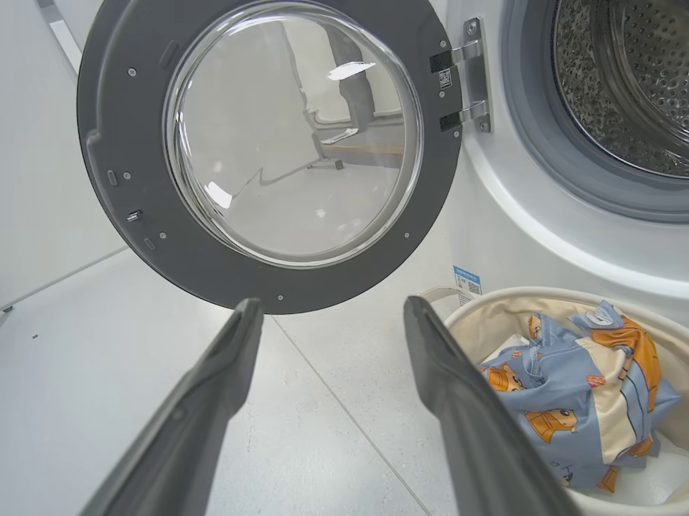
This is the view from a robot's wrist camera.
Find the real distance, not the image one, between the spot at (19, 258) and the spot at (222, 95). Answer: 1796 millimeters
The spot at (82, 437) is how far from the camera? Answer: 806 millimeters
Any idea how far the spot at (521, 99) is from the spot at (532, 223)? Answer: 174 millimeters
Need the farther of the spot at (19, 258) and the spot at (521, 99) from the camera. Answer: the spot at (19, 258)
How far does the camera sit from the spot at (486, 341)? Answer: 528 millimeters
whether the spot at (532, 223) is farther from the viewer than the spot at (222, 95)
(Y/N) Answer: Y
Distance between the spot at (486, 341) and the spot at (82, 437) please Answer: 937 millimeters
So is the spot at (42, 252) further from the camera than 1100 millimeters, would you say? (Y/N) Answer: Y
